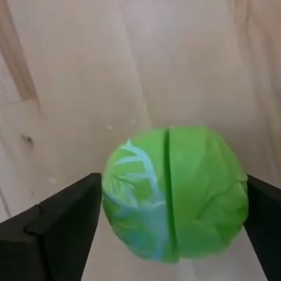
Input: How far into the scene is the green cabbage-like ball at [173, 195], counting from the camera? Give it in centimeters. Tell me briefly.
Output: Looks like 7.8cm.
